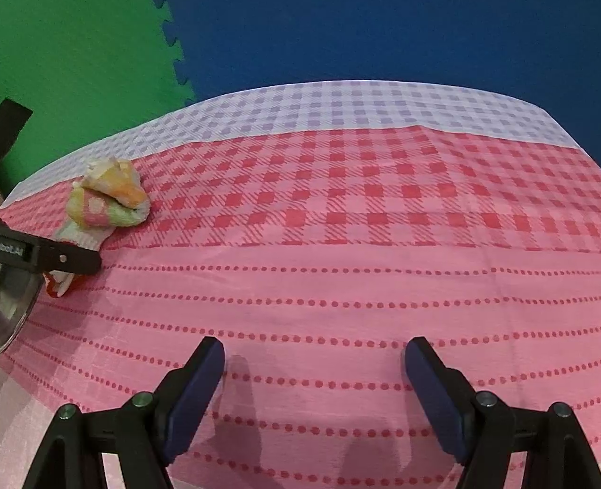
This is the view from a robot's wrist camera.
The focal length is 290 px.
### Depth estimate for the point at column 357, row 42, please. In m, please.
Depth: 0.328m.

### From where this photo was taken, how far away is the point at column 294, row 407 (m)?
Its depth is about 0.109m.

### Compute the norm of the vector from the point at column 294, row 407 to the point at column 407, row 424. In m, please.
The distance is about 0.048m.

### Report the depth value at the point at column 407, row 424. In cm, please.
9.4cm or so.

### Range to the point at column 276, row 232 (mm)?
I'd estimate 180mm.

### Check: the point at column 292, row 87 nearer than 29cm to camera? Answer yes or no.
No.

